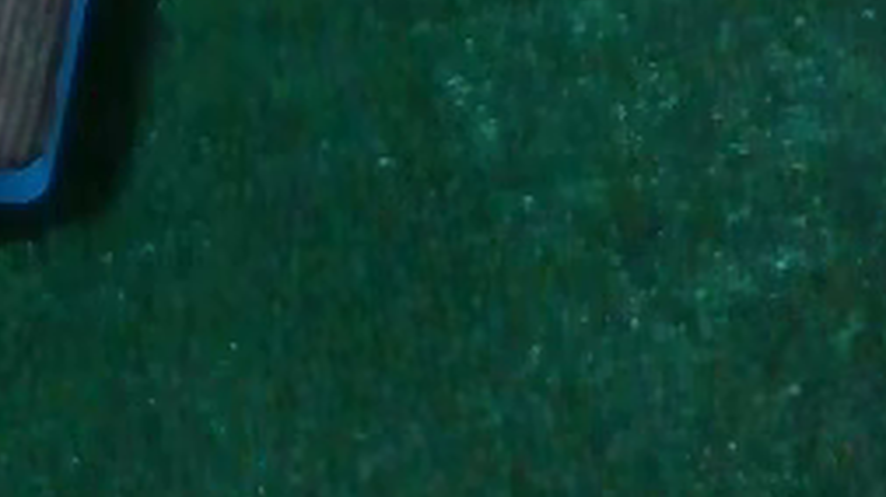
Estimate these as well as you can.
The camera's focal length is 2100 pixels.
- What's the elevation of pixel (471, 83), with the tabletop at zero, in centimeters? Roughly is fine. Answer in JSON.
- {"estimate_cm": 0}
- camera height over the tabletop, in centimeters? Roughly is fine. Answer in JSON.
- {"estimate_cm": 37}
